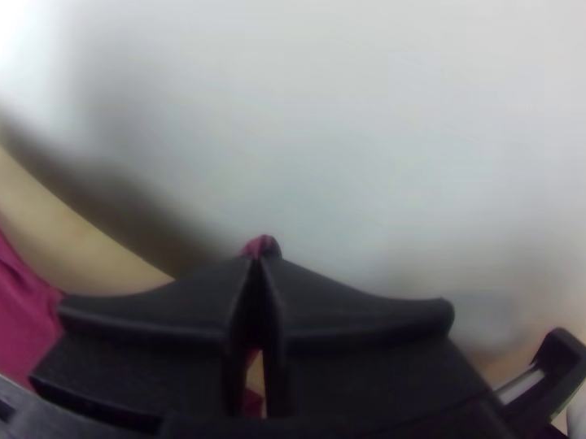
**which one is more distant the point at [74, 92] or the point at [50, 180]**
the point at [50, 180]

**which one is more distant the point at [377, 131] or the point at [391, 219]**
the point at [391, 219]

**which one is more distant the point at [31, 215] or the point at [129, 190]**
the point at [129, 190]

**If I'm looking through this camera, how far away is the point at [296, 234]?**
29.4 centimetres

